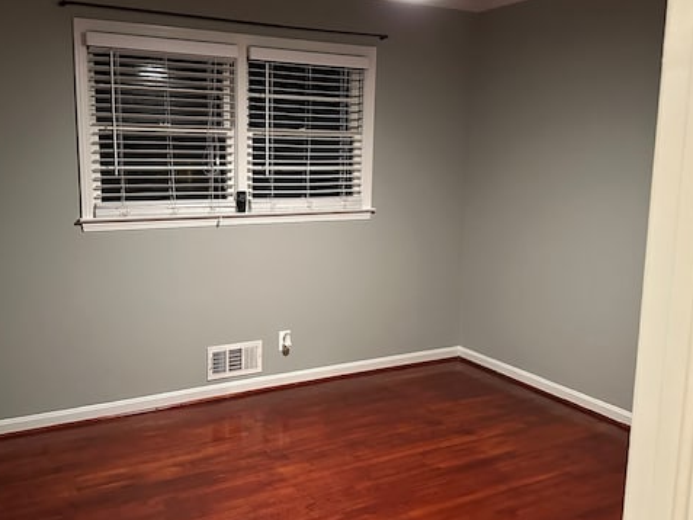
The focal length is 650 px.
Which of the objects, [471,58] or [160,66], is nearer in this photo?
[160,66]

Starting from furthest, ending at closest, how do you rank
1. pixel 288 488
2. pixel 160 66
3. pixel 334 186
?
pixel 334 186
pixel 160 66
pixel 288 488

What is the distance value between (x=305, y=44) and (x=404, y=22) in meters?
0.75

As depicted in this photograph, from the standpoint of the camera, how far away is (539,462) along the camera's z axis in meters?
3.34

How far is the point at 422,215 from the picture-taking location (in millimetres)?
4566

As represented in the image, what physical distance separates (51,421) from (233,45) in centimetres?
233

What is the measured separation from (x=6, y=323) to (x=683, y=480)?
10.9 ft

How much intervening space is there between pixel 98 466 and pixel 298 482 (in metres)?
0.98

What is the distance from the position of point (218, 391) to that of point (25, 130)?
6.11 ft

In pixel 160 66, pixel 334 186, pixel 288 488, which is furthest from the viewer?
pixel 334 186

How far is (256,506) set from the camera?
2.81m

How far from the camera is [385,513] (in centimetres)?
279

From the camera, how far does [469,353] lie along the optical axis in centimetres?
483

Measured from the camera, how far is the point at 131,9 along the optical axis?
3329 millimetres

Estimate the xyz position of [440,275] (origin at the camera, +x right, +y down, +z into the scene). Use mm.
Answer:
(679, 110, 4741)

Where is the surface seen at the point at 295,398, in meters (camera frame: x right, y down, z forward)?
(-0.32, 0.87, 4.04)

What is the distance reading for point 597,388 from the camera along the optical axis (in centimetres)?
395

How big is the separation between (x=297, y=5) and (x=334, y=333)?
2.09 metres

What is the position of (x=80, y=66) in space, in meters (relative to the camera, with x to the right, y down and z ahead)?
(-1.37, -1.00, 3.26)

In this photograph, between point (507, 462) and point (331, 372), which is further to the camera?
point (331, 372)

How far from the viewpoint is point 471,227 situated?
4.73 metres

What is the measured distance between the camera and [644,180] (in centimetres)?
357
